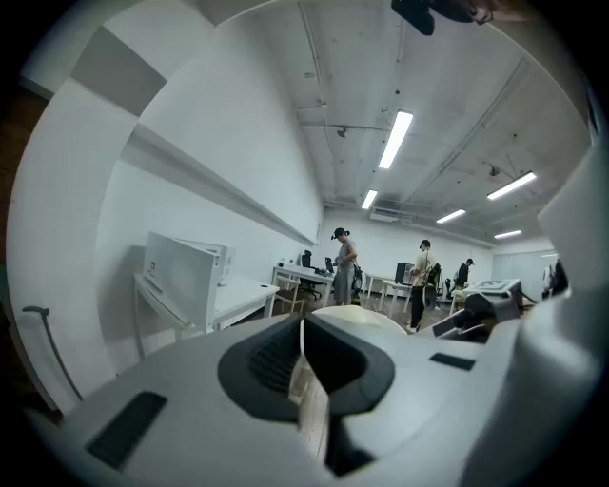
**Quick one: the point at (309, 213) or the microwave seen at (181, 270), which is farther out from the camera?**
The point at (309, 213) sits farther back.

